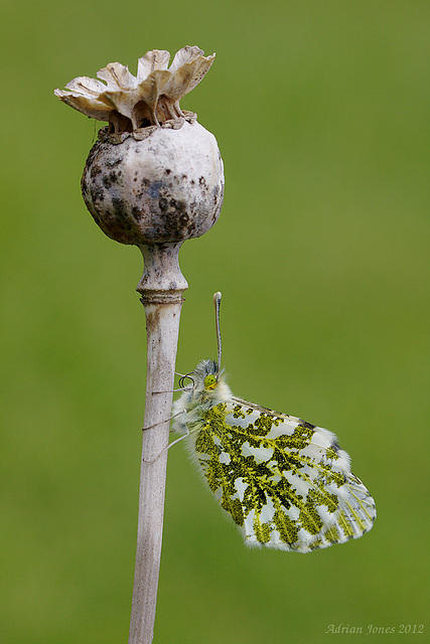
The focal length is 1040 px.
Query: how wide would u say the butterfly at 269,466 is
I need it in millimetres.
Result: 18mm
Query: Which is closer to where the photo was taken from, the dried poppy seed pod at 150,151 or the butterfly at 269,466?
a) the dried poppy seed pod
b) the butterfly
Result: a
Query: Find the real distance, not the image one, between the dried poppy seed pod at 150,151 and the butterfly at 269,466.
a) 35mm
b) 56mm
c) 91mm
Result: b
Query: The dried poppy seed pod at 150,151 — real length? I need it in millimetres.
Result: 22mm
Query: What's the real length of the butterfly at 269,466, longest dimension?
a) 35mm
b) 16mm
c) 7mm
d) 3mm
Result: a
